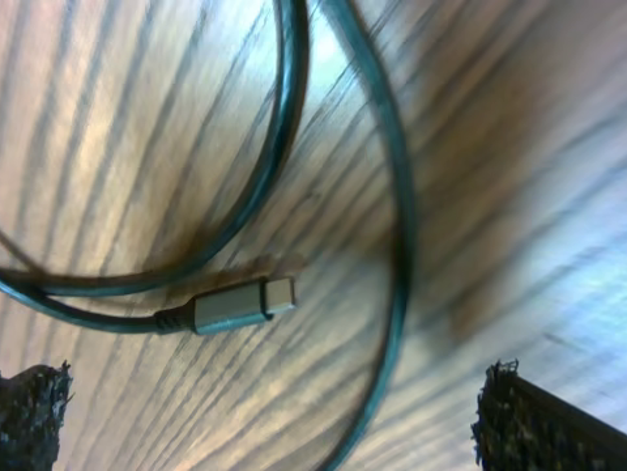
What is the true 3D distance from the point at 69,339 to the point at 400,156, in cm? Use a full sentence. Measured in 3D, the distance from the point at 69,339 to the point at 400,156 is 12.4 cm.
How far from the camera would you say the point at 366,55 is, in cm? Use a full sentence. From the look of it, the point at 366,55 is 8.2 cm from the camera.
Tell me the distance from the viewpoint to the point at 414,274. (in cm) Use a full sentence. From the viewpoint of this photo, the point at 414,274 is 10.2 cm away.
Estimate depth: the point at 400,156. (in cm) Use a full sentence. The estimated depth of the point at 400,156 from the camera is 9.0 cm.
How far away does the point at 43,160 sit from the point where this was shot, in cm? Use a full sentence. The distance between the lens and the point at 43,160 is 10.6 cm.
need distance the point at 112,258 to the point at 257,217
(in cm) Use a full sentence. The point at 112,258 and the point at 257,217 are 4.8 cm apart.
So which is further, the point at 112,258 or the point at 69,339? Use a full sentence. Out of the point at 112,258 and the point at 69,339, the one further from the camera is the point at 69,339.
